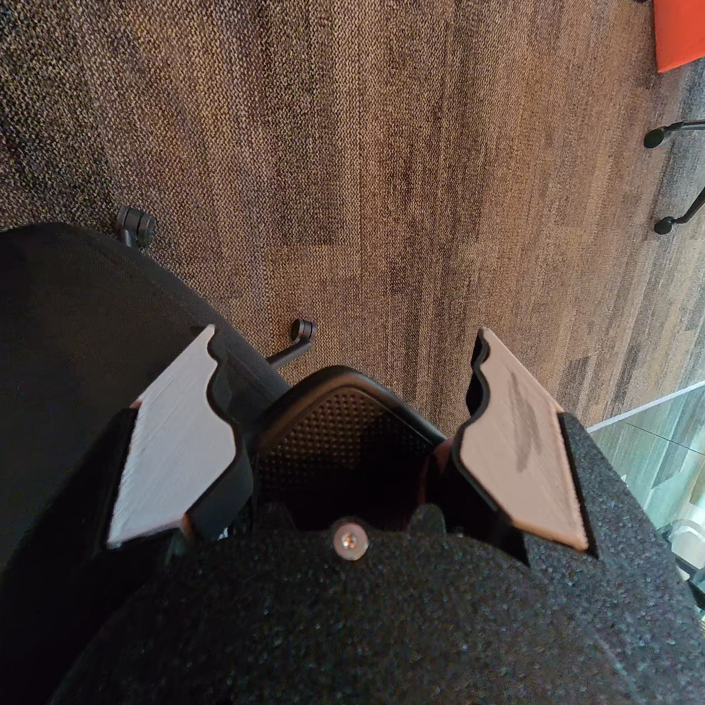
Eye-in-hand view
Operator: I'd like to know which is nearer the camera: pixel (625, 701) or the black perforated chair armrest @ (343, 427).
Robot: pixel (625, 701)
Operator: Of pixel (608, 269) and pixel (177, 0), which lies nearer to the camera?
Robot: pixel (177, 0)
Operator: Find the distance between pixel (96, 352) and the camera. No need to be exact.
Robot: 7 in
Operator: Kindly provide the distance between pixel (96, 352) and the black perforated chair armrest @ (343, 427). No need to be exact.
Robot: 7 in
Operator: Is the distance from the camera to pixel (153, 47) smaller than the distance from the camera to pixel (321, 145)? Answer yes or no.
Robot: yes
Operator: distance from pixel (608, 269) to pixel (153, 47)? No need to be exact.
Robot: 63 in
